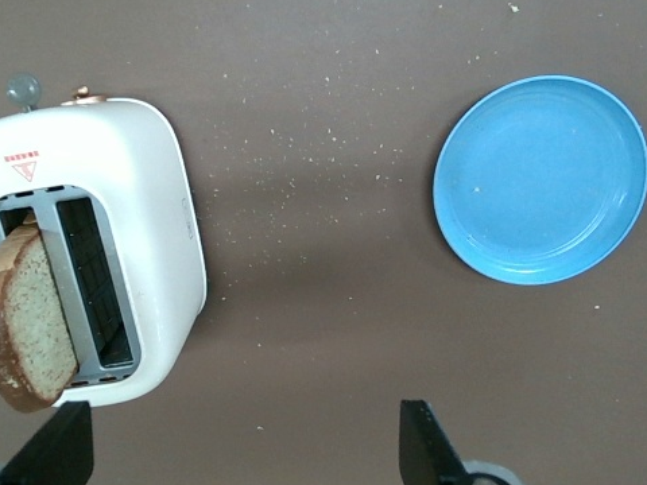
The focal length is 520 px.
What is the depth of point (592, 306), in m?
0.54
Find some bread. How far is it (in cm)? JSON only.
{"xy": [23, 340], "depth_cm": 31.3}
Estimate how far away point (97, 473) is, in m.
0.59
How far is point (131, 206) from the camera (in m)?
0.35
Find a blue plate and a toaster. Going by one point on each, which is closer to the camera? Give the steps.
Blue plate: at (541, 185), depth ≈ 49.9 cm
Toaster: at (92, 165), depth ≈ 34.2 cm
Comparison: 34.2 < 49.9
Closer: toaster
